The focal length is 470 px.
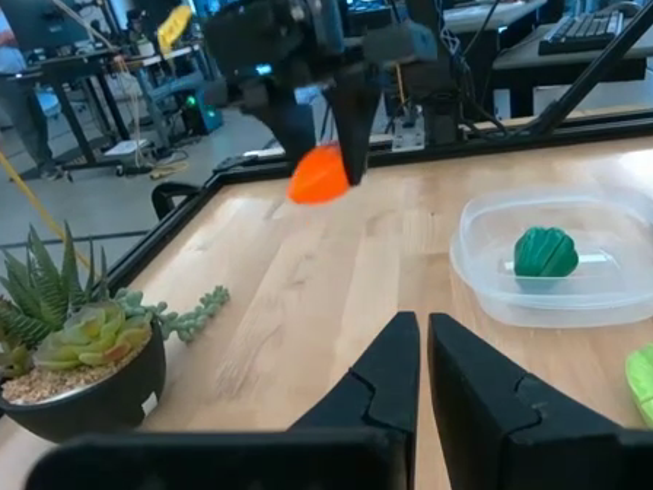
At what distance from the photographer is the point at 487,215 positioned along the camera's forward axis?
1.418 feet

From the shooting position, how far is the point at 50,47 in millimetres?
4053

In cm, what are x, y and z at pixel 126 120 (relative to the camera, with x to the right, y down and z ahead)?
(-190.8, -119.8, 481.2)

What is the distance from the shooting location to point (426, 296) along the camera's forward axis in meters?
0.406

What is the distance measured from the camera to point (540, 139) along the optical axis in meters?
0.673

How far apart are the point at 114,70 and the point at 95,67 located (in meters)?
0.138

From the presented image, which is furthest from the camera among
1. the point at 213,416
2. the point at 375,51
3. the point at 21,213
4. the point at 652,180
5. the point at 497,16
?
the point at 21,213

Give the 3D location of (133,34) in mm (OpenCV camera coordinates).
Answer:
(-1610, -1776, 4214)

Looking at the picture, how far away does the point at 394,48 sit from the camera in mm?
293

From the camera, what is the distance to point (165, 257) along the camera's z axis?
59.3 centimetres

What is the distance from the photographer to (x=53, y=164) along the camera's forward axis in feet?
15.188

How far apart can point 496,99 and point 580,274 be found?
0.805 metres

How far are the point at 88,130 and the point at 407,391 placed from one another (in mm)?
5429

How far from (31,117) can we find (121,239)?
6.335ft

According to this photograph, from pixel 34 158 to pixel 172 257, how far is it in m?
4.764

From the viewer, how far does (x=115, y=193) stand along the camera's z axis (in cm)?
403.9

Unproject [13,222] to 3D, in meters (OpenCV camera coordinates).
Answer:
(-2.361, -0.168, 3.879)

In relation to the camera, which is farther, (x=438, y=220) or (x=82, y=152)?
(x=82, y=152)

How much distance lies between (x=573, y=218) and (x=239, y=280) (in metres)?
0.341

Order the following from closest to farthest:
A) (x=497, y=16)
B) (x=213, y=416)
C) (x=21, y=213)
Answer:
1. (x=213, y=416)
2. (x=497, y=16)
3. (x=21, y=213)

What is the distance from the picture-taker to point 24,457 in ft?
1.132

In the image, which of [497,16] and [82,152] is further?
[82,152]

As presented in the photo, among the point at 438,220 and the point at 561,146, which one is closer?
the point at 438,220
